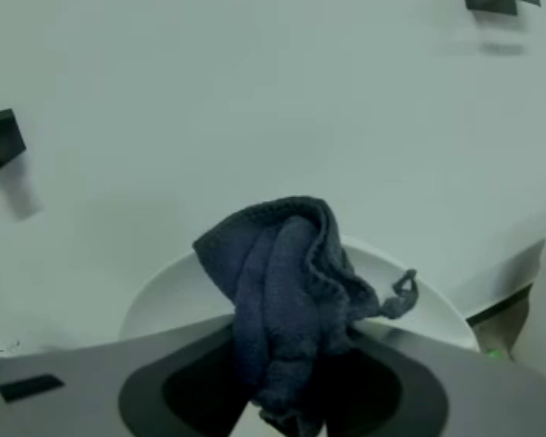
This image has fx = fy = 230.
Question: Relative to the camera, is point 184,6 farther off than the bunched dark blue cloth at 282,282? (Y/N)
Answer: Y.

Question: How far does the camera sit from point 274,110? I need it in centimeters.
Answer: Roughly 36.8 cm.

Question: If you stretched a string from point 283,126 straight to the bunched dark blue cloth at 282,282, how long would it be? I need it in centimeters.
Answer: Roughly 34.1 cm.

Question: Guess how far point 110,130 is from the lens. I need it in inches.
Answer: Roughly 14.6 in.

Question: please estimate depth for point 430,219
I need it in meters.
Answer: Roughly 0.472 m.

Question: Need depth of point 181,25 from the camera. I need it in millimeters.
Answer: Roughly 295 mm.

